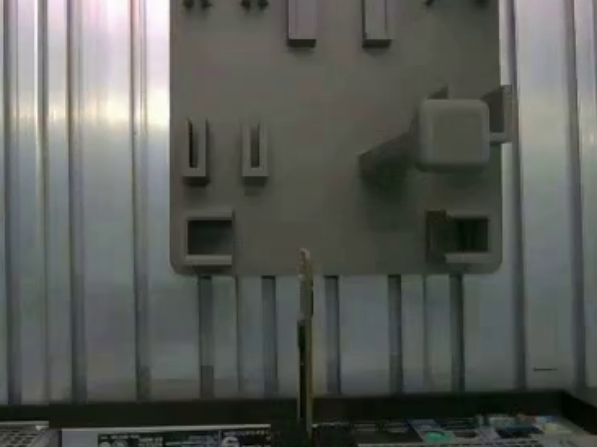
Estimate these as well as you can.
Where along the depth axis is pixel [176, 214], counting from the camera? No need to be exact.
39 centimeters.
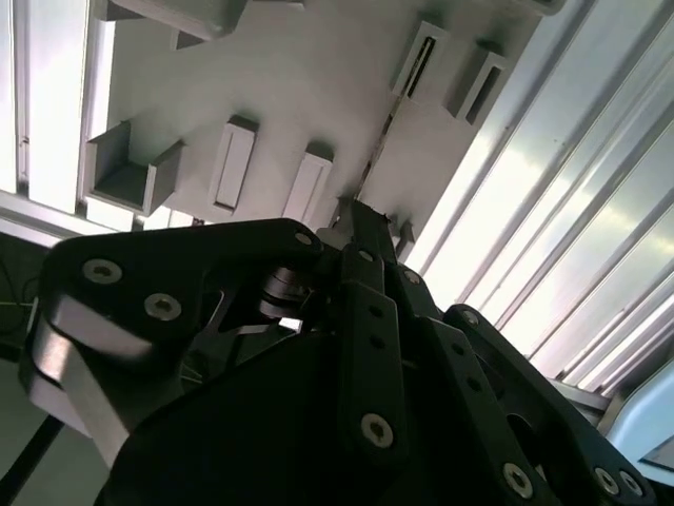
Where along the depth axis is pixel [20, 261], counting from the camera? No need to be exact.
132 centimeters.
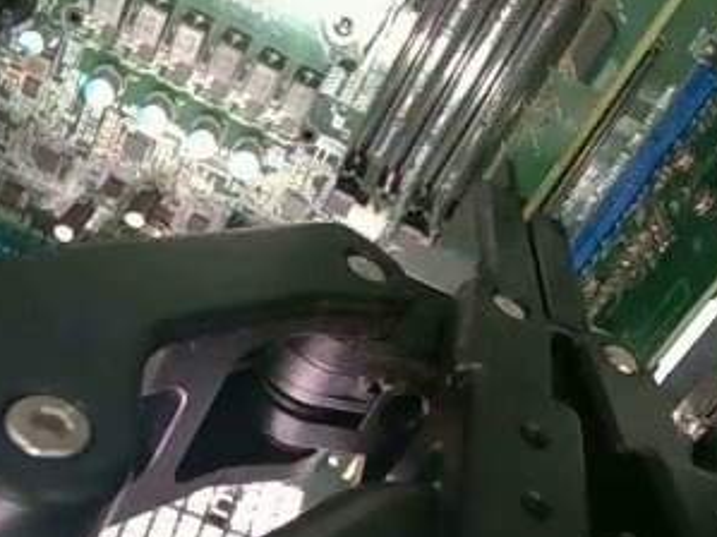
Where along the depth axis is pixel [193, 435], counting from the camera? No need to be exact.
11 centimeters.
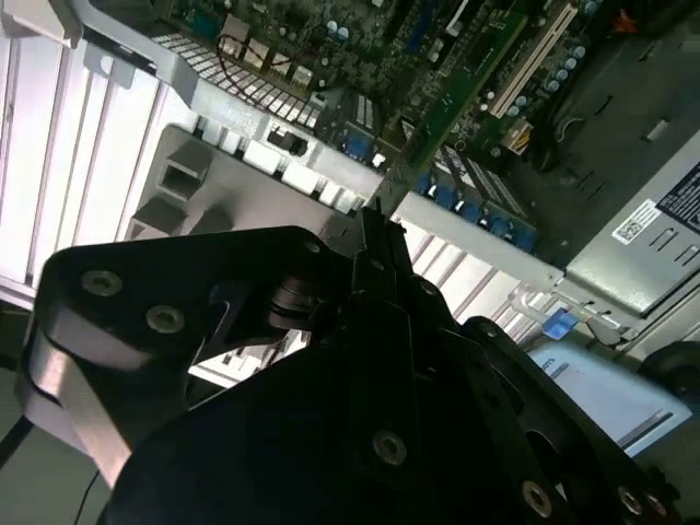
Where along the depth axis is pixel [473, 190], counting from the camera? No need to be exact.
29 centimeters.
